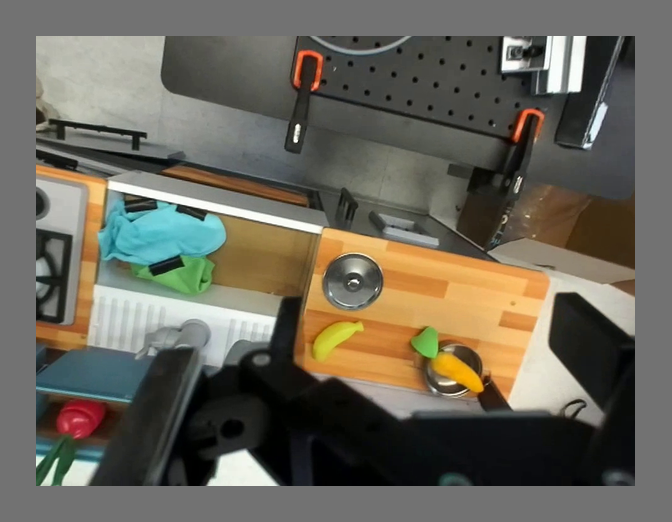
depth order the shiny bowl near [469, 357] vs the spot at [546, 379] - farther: The spot at [546, 379]
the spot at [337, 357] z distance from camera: 78.7 cm
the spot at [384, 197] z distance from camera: 133.9 cm
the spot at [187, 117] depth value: 119.9 cm
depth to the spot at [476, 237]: 116.0 cm
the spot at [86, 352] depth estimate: 68.1 cm
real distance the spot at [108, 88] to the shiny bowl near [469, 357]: 106.7 cm
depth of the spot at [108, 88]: 116.5 cm
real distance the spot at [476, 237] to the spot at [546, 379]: 74.3 cm
